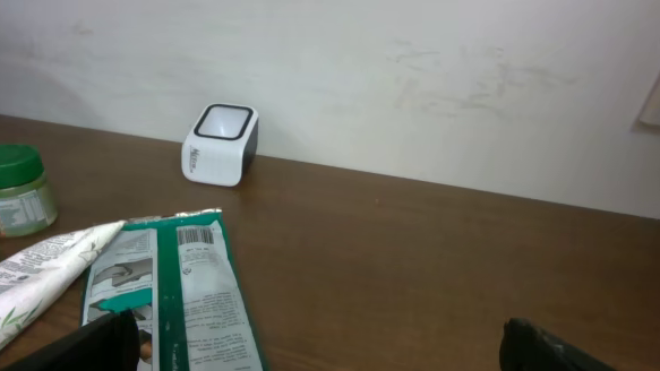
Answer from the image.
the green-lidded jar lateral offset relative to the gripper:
Left 30.6 centimeters
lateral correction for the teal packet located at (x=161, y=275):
Left
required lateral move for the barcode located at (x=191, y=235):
Left
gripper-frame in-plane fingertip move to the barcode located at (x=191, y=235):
Left 13.1 centimeters / down 12.7 centimeters
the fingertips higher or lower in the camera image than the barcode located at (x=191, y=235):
Lower
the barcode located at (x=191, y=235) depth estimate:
39.9 centimeters
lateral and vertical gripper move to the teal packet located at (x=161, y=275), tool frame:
Left 13.9 centimeters / down 13.1 centimeters
